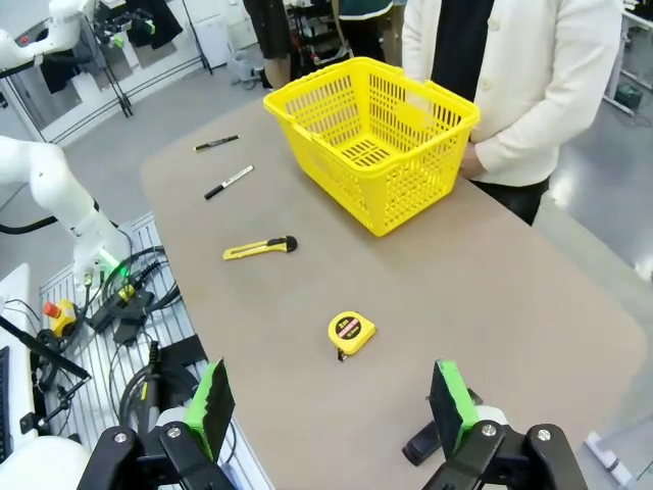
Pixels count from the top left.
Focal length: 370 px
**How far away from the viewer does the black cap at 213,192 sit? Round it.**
0.83 meters from the camera.

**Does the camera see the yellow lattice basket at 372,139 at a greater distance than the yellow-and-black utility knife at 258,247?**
yes

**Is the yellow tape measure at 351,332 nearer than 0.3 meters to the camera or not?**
no

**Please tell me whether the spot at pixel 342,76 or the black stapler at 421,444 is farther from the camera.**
The spot at pixel 342,76 is more distant.

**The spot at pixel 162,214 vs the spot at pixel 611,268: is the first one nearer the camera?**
yes

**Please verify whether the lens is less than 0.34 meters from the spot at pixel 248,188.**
no

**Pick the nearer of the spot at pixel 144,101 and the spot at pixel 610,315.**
That's the spot at pixel 610,315.

